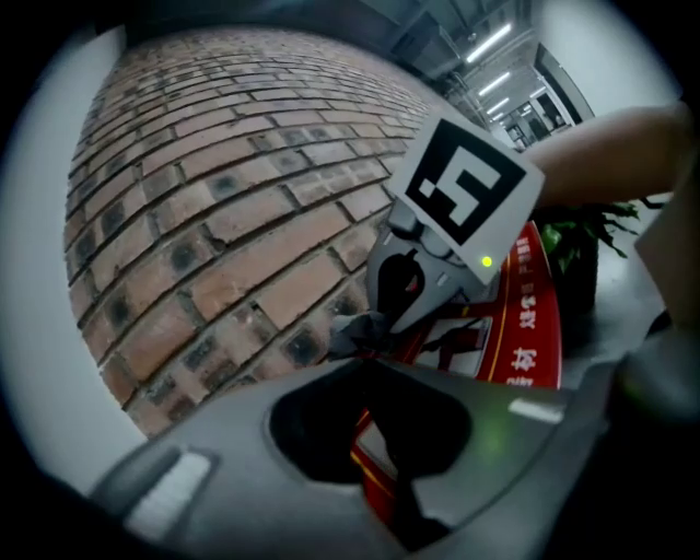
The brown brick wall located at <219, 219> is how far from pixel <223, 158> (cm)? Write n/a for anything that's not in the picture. 11.0
